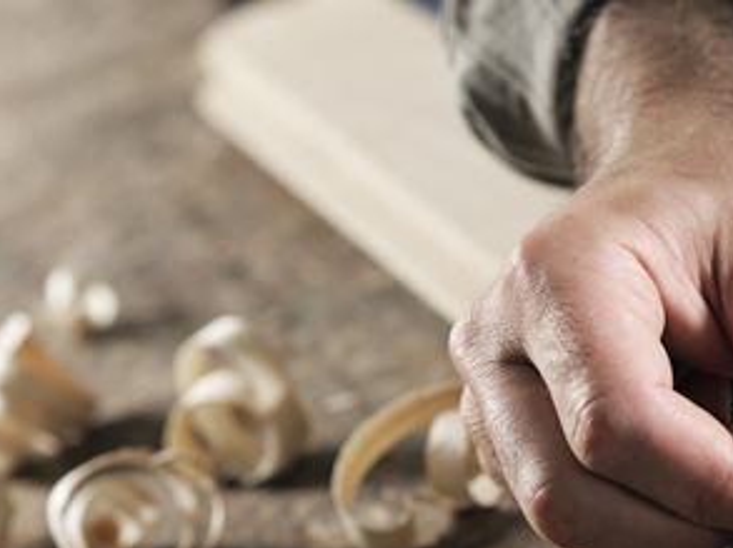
Need depth of the wood shaving seen at (x=136, y=521) from the camera. Looks like 75.6 cm.
